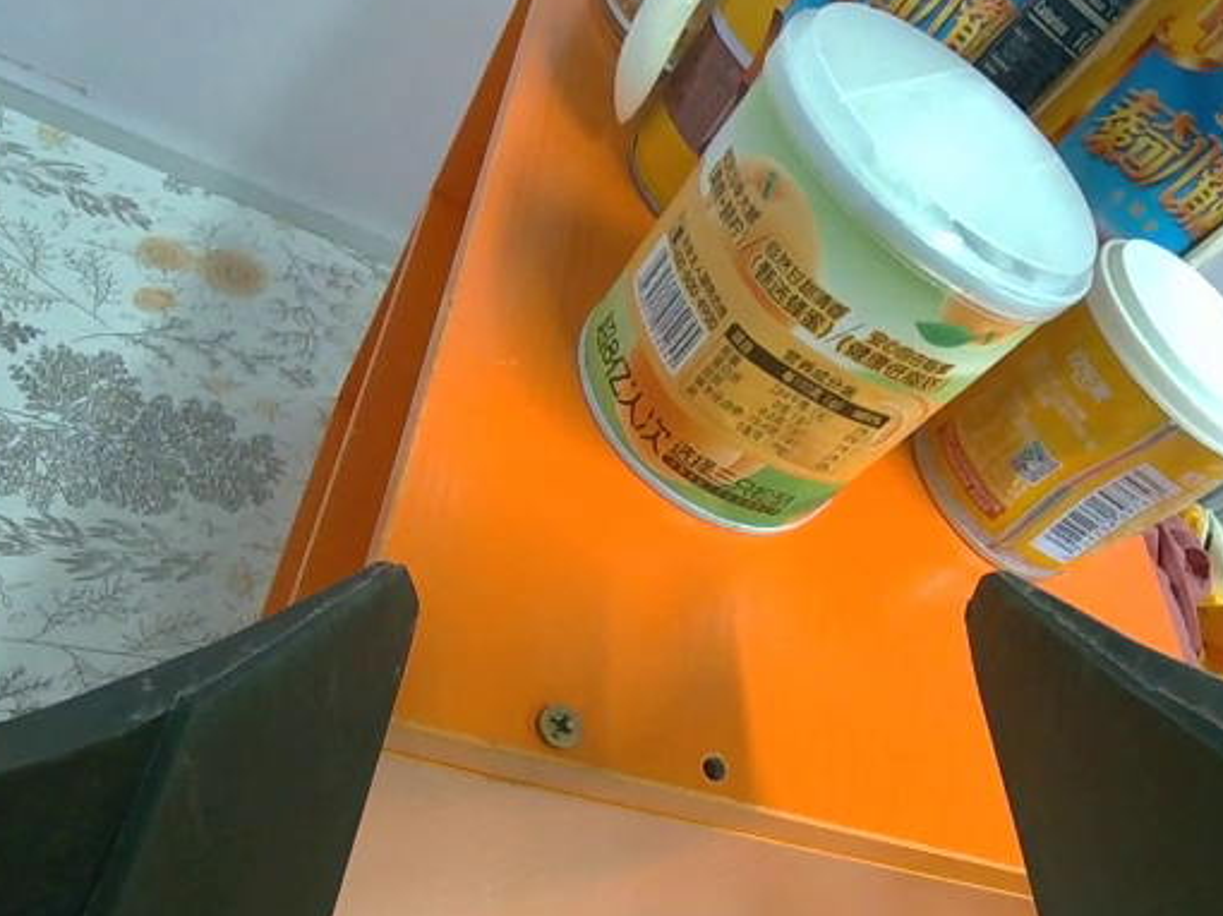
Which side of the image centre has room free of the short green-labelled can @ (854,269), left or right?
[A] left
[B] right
A
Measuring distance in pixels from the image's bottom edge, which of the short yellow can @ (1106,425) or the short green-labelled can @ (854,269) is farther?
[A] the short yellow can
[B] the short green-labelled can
B
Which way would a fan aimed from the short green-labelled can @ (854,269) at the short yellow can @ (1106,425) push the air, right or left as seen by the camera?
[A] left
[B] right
B
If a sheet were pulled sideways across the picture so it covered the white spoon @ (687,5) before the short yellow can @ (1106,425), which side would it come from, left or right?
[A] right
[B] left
B
